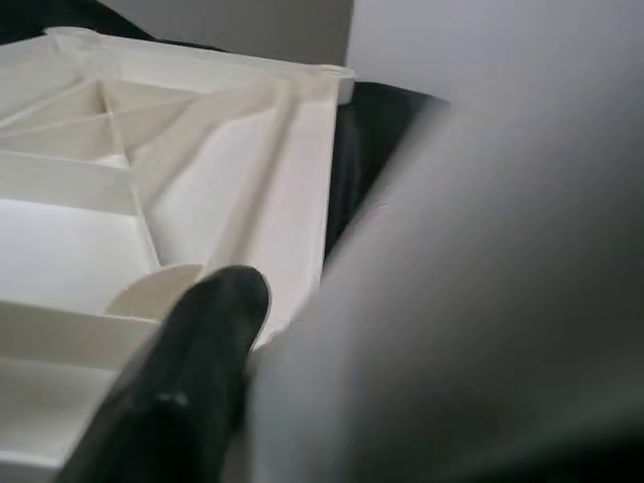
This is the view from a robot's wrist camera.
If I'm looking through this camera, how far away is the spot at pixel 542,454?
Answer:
13.9 centimeters
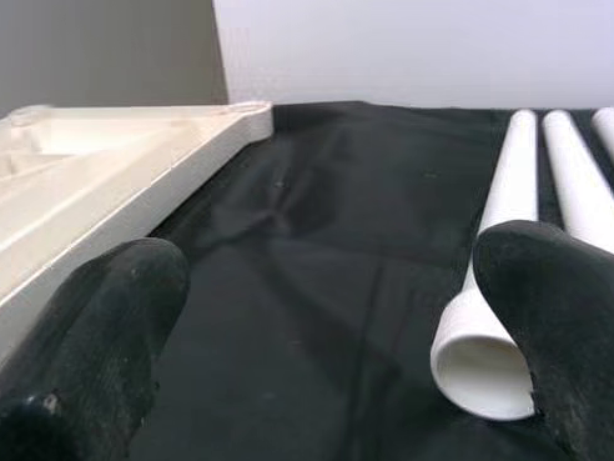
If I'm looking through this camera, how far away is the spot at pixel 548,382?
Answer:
8.2 centimeters
